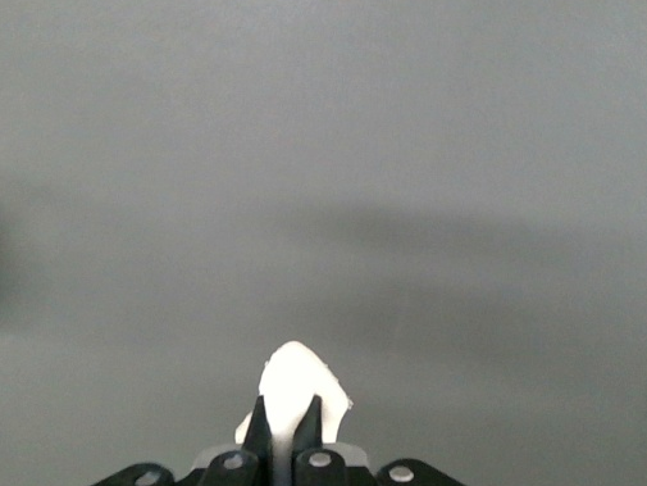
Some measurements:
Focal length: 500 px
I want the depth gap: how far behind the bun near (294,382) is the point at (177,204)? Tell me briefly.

About 288 mm.

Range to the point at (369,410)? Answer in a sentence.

The depth is 515 mm.

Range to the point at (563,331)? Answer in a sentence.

The depth is 487 mm.

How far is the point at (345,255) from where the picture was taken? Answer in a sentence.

That's 460 mm.

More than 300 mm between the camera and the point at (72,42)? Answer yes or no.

yes

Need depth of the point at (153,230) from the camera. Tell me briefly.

About 451 mm.

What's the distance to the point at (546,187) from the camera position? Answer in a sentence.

Its depth is about 441 mm.

